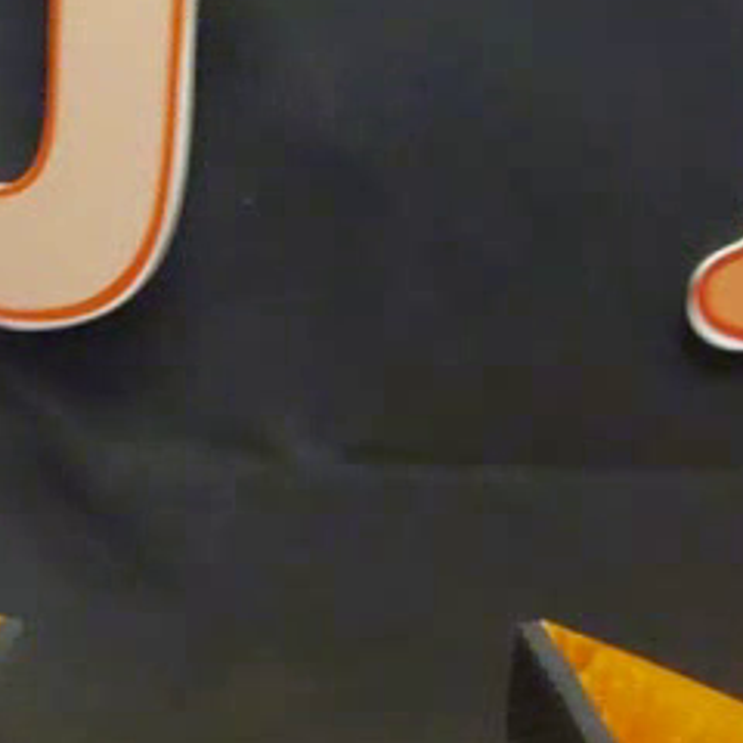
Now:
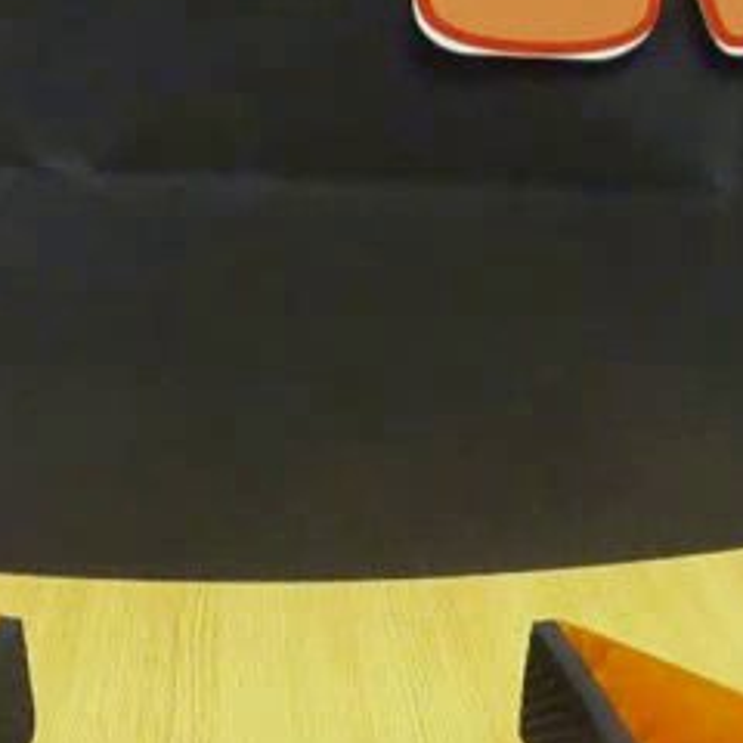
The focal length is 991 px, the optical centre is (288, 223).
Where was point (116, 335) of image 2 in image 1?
[349, 611]
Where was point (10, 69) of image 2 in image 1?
[263, 350]
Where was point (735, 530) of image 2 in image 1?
out of view
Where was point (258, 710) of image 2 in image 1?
out of view
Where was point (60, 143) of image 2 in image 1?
[311, 427]
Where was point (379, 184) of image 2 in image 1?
[640, 468]
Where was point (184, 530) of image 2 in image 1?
out of view
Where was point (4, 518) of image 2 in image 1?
out of view
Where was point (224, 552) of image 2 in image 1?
out of view
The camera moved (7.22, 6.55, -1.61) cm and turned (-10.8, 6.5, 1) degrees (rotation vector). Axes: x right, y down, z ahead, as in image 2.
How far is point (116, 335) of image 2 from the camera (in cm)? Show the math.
Same point in image 1: (349, 611)
Lens distortion: too large to triangulate
Estimated depth: about 52.8 cm
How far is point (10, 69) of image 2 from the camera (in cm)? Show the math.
Same point in image 1: (263, 350)
Lens distortion: too large to triangulate
Estimated depth: about 45.5 cm
